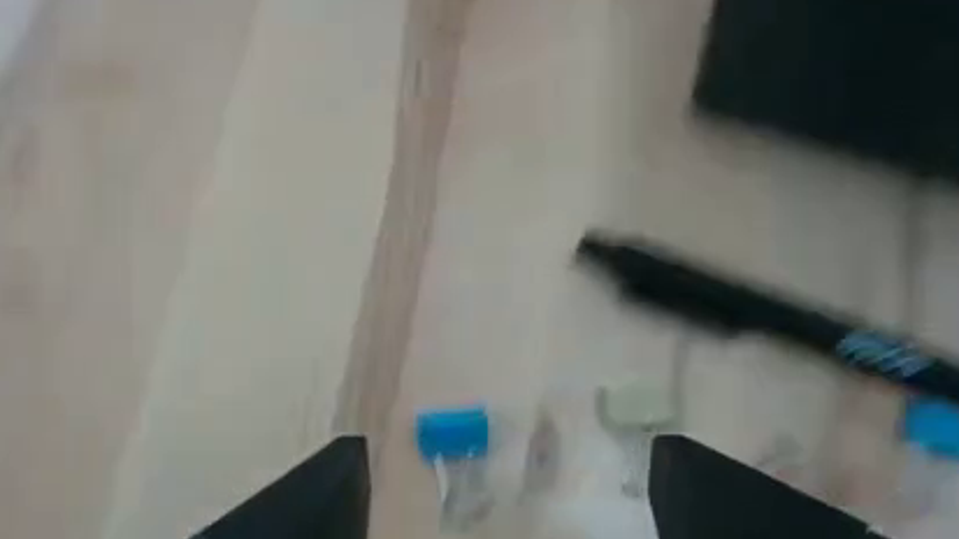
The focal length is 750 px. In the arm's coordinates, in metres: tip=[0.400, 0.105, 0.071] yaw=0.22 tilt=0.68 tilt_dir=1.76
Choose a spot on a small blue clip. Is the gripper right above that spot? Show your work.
Small blue clip: pixel (449, 437)
Going straight down, the gripper lands at: (485, 511)
Error right in the image ≈ -0.009 m
Error up in the image ≈ 0.015 m
Image right, in the arm's axes = (cos(yaw), sin(yaw)) = (cos(0.22), sin(0.22)) = (0.976, 0.218)
Image up, in the arm's axes = (-sin(yaw), cos(yaw)) = (-0.218, 0.976)
Move = error right · image right + error up · image up = -0.009 · (0.976, 0.218) + 0.015 · (-0.218, 0.976) = (-0.012, 0.013) m
New position = tip + move = (0.400, 0.105) + (-0.012, 0.013) = (0.388, 0.118) m
Distance to move = √((-0.012)² + 0.013²) = 0.018 m
Lined up (within 0.02 m)? 0.018 < 0.02, so yes
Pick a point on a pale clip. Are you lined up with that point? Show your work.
Pale clip: pixel (632, 407)
Going straight down, the gripper lands at: (485, 511)
Error right in the image ≈ 0.034 m
Error up in the image ≈ 0.023 m
Image right, in the arm's axes = (cos(yaw), sin(yaw)) = (cos(0.22), sin(0.22)) = (0.976, 0.218)
Image up, in the arm's axes = (-sin(yaw), cos(yaw)) = (-0.218, 0.976)
Move = error right · image right + error up · image up = 0.034 · (0.976, 0.218) + 0.023 · (-0.218, 0.976) = (0.028, 0.030) m
New position = tip + move = (0.400, 0.105) + (0.028, 0.030) = (0.428, 0.135) m
Distance to move = √(0.028² + 0.030²) = 0.041 m
Lined up (within 0.02 m)? 0.041 ≥ 0.02, so no
